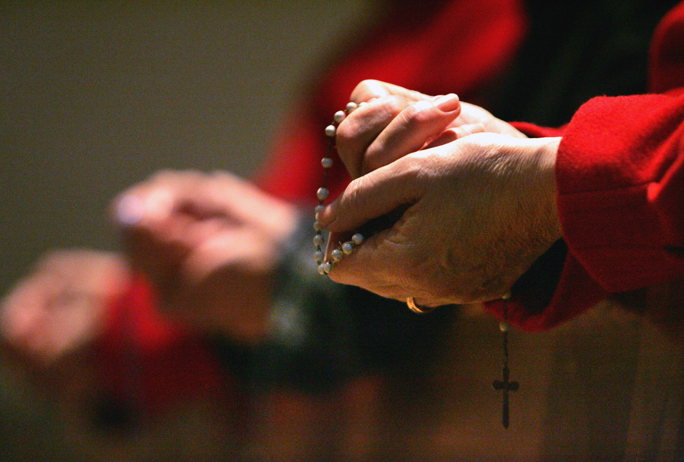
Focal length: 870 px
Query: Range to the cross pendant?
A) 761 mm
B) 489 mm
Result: B)
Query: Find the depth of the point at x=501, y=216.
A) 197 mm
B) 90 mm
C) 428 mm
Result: C)
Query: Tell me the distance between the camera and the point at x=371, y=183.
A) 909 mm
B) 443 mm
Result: B)
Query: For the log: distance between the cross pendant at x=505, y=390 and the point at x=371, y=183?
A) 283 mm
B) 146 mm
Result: B)
